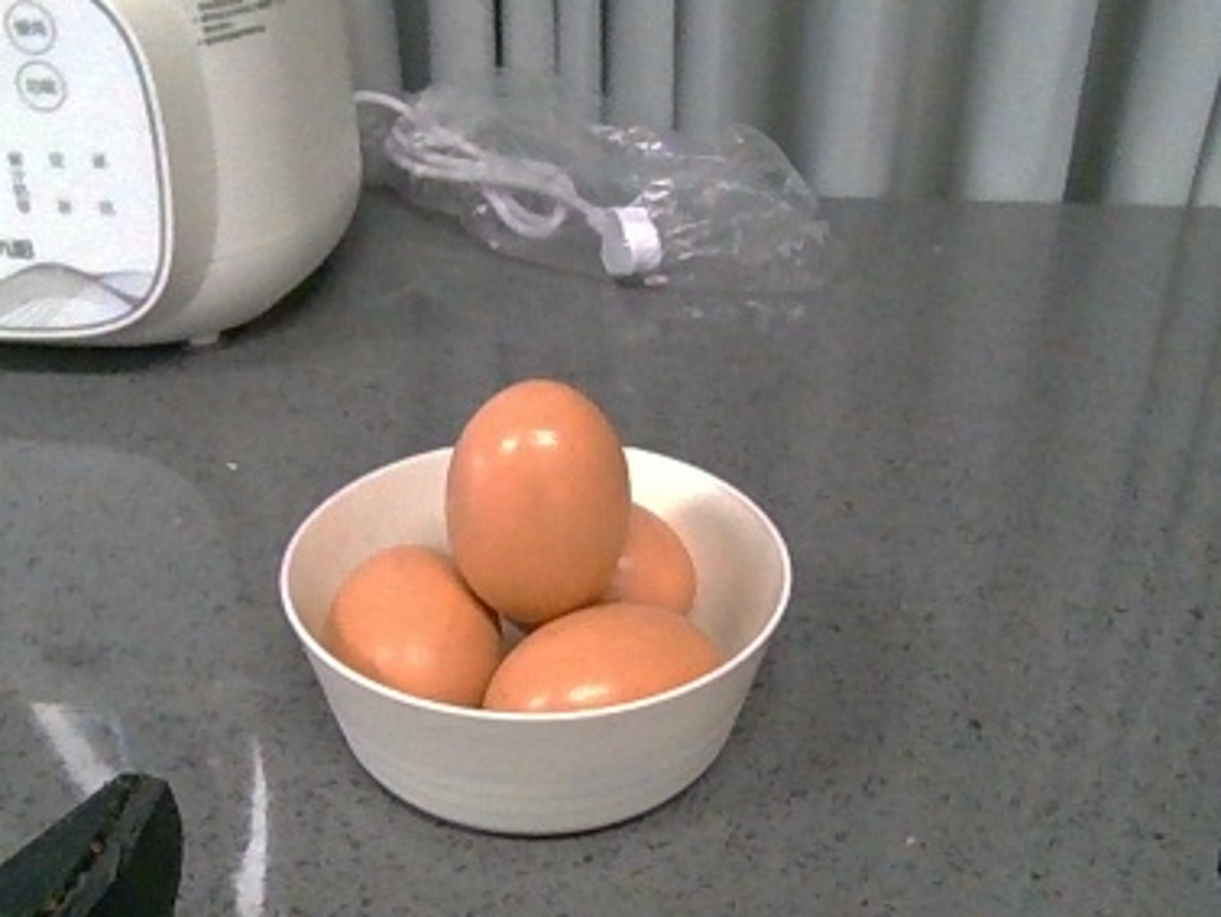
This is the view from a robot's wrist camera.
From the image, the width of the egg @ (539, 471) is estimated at 4.2 cm.
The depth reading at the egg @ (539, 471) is 28.3 cm.
